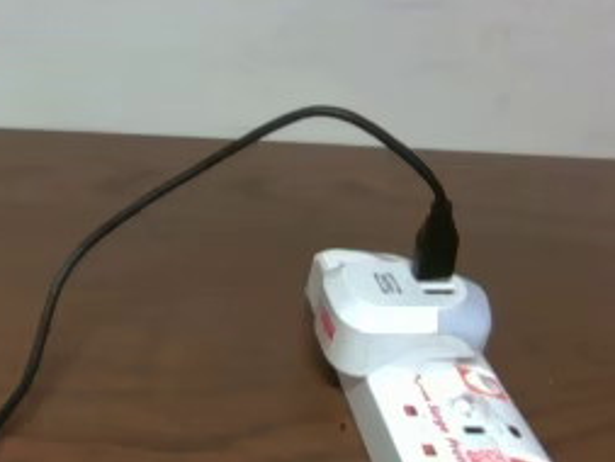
[request] Please tell me the depth of point x=6, y=156 as seen from the camera.
[reply] approximately 535 mm
[request] Give me the range from the camera to point x=144, y=54.
[reply] approximately 576 mm
[request] what depth is point x=241, y=331 at
[reply] approximately 401 mm
